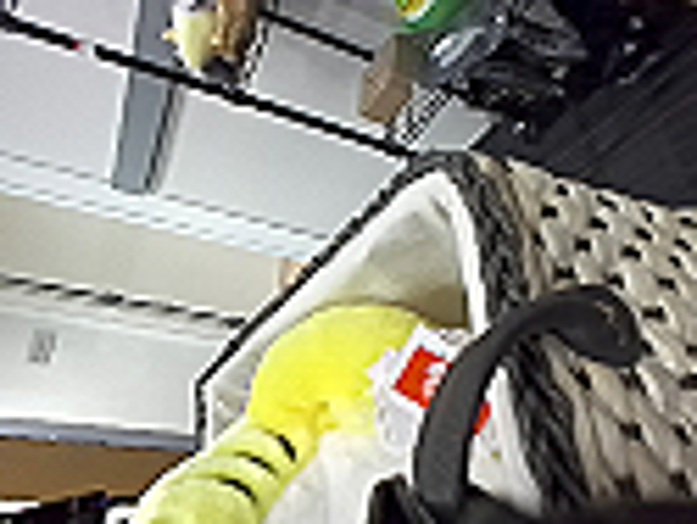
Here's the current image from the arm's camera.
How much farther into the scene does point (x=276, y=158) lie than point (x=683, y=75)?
I'd say 2.0 feet.
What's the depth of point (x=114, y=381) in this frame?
Looks like 9.6 feet.
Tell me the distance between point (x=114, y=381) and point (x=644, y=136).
9.7 feet or so.
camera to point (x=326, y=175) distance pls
6.2 feet or so.
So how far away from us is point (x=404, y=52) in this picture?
It's 3.8 feet away.
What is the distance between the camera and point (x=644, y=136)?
Its depth is about 4.1 feet.
